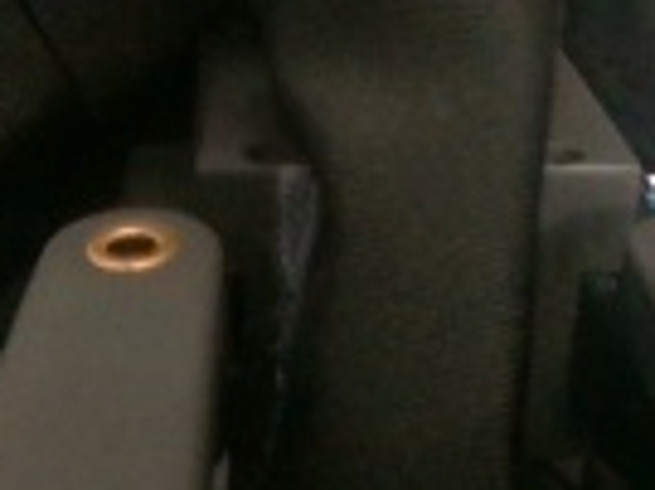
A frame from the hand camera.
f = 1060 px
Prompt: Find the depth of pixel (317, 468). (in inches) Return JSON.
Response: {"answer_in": 3.3}

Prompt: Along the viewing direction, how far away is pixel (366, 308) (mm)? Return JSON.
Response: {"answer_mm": 86}

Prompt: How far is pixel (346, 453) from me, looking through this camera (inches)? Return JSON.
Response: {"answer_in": 3.3}

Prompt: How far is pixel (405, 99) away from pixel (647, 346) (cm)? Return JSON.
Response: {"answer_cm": 2.8}

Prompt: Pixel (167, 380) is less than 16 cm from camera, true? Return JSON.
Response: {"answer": true}

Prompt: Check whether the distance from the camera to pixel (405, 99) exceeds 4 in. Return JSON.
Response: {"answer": false}

